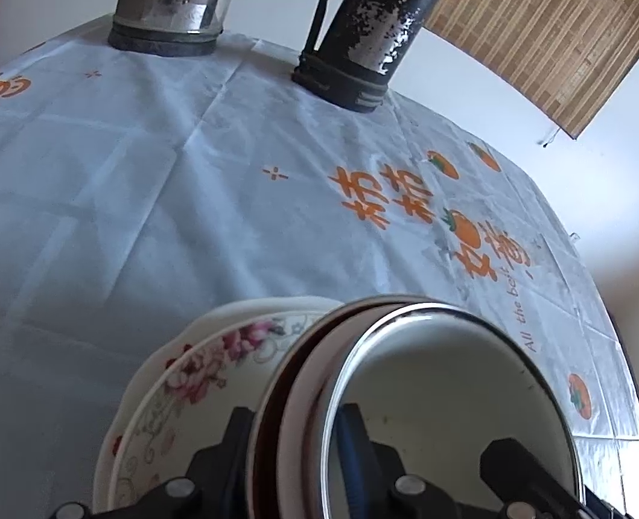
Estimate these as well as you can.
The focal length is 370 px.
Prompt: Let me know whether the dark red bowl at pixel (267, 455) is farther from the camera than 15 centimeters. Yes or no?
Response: no

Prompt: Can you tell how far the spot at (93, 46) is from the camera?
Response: about 36.5 centimeters

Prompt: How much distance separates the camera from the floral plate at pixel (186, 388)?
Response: about 11.9 centimeters

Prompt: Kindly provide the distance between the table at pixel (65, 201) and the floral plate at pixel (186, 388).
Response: about 16.1 centimeters

